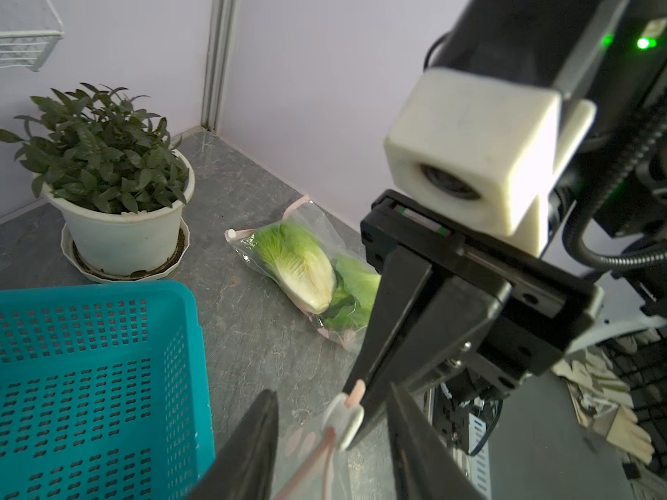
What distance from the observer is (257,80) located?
2.121ft

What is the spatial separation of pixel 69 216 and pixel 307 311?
0.34 meters

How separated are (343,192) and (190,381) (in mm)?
535

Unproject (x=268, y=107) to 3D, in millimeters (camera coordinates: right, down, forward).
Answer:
(-157, -323, 671)

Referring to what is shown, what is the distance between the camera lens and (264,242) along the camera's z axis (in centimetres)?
49.4

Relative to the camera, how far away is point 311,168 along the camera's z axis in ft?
2.36

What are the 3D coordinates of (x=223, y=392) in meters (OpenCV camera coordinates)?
(-0.154, 0.186, 0.391)

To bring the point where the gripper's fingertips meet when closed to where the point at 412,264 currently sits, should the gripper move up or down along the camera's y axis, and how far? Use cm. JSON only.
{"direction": "up", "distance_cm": 4.3}

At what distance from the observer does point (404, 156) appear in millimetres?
69

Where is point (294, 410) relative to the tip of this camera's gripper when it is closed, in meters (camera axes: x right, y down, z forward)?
(-0.056, 0.172, 0.321)

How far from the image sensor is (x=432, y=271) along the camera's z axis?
12.2 centimetres

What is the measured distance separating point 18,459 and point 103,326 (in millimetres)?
130

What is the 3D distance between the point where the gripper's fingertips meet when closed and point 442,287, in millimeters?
61

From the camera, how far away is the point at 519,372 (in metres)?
0.13

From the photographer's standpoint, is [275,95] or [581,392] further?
[581,392]

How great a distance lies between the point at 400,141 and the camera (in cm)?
6.6

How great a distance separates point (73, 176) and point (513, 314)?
1.400 ft

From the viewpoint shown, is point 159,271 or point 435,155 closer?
point 435,155

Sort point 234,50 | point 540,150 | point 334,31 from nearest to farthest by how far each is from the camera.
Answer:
1. point 540,150
2. point 334,31
3. point 234,50

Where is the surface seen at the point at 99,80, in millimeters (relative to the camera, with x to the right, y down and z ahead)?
(-384, -260, 449)

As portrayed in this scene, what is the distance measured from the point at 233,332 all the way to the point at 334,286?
7.00 inches

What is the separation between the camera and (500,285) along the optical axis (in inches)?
4.32

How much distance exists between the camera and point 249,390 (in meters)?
0.41

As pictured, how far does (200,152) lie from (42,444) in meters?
0.55

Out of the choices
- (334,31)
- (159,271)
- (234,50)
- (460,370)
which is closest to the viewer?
(460,370)

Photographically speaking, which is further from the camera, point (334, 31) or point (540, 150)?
point (334, 31)

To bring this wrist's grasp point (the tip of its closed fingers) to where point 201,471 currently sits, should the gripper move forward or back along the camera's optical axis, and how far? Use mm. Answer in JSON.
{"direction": "forward", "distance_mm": 162}
